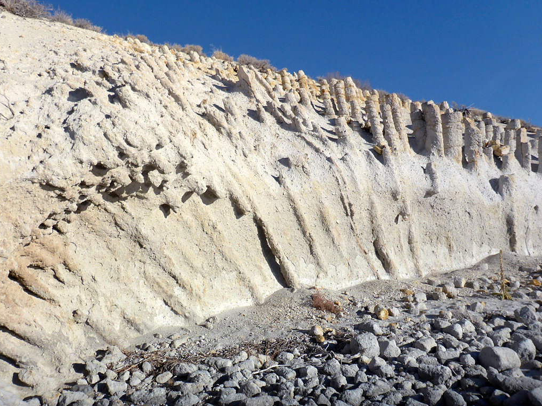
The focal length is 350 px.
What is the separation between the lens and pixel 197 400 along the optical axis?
3.02 metres

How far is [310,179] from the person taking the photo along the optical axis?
234 inches

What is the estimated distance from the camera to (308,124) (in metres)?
6.71

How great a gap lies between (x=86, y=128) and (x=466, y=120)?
8354 mm

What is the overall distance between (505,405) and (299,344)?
208cm

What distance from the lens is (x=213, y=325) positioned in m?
4.55

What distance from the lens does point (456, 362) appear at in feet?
11.5

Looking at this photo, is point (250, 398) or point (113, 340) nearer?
point (250, 398)

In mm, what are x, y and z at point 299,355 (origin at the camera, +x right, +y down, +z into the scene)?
(328, 1725, 3956)

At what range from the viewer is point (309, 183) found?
5914 millimetres

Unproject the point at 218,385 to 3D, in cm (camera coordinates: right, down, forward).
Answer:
(-50, 174, 333)

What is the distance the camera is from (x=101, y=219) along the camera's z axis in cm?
419

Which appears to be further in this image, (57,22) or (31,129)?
(57,22)

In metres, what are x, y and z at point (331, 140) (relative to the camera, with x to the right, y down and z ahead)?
(1.17, -1.20, 6.80)

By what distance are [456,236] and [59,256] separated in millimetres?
7346

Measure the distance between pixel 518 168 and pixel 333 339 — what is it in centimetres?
750

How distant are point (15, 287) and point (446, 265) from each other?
733cm

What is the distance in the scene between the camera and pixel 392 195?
6.66 m

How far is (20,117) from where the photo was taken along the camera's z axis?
365 centimetres

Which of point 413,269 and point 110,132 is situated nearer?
point 110,132

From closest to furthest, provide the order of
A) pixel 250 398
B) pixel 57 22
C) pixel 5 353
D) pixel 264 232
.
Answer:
pixel 250 398
pixel 5 353
pixel 264 232
pixel 57 22

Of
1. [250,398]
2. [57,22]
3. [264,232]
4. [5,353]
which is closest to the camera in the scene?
[250,398]

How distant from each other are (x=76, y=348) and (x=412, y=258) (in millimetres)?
5794
